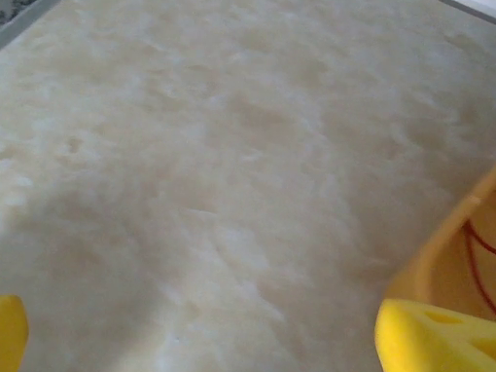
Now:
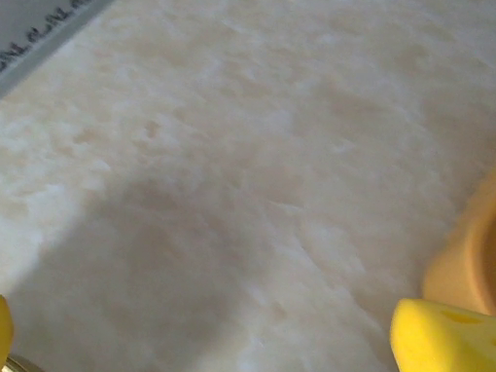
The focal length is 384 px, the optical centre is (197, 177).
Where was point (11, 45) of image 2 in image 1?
out of view
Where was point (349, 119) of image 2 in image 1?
[258, 130]
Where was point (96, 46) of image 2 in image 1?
[18, 64]
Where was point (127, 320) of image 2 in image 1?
[49, 328]
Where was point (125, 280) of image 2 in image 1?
[47, 291]
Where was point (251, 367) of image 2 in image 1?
[167, 362]
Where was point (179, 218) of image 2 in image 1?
[99, 228]
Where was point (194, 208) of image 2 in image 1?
[113, 218]
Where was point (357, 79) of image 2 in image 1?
[266, 93]
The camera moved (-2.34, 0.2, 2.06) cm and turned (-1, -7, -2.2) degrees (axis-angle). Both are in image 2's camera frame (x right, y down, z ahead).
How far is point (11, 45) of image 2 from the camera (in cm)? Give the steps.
Same point in image 1: out of view, so can't triangulate
Estimated depth ≈ 34.4 cm
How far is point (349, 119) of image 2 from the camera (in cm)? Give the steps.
Same point in image 1: (258, 130)
Lens distortion: small
With the camera's turn undone = (258, 130) rotated by (1, 7, 2.2) degrees = (309, 125)
Parallax in x = 309 − 349 = -40 px
Pixels from centre = 309 − 197 = 112 px
Depth = (focal length × move right − pixels from centre × move ahead) ÷ parallax = (384 × (-2.34) − 112 × 2.06) ÷ (-40) = (-898.56 − 230.72) ÷ (-40) = -1129.28 ÷ (-40) = 28.2 cm
